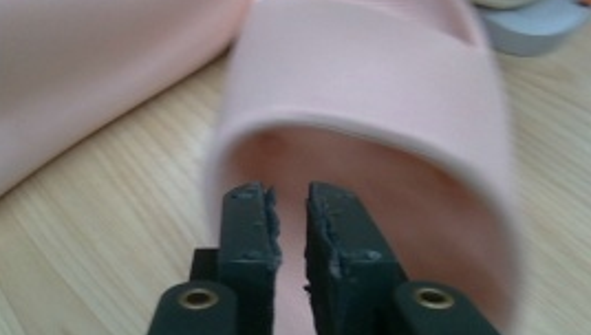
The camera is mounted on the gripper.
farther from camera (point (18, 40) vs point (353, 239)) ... point (18, 40)
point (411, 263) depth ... 0.168 m
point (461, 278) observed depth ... 0.163 m
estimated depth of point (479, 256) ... 0.161 m
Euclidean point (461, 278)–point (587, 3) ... 0.138 m
